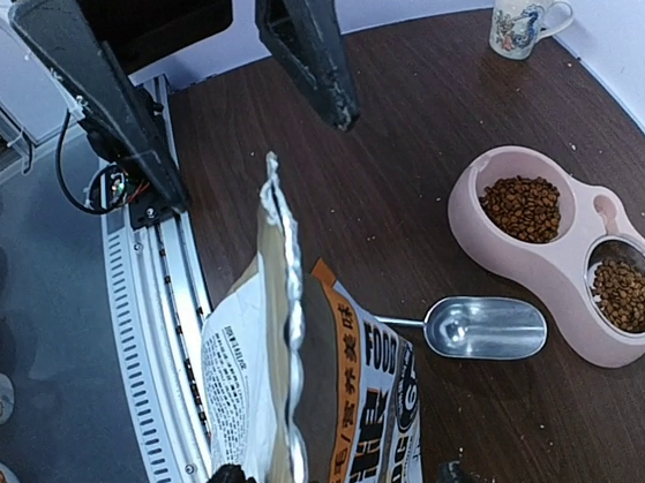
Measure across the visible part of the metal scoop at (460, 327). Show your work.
Physical size ≈ 5.9 cm
Opposite edges: (460, 296), (460, 359)
Size in pixels = 359 − 296 = 63 px
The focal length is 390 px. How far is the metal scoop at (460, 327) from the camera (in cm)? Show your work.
Distance = focal length × physical size / size in pixels = 390 × 5.9 / 63 = 36.5 cm
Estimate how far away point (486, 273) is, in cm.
41.0
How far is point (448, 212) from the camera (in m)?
0.439
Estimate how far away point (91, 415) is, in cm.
37.6
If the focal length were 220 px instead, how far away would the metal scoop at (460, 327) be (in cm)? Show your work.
Distance = focal length × physical size / size in pixels = 220 × 5.9 / 63 = 20.6 cm
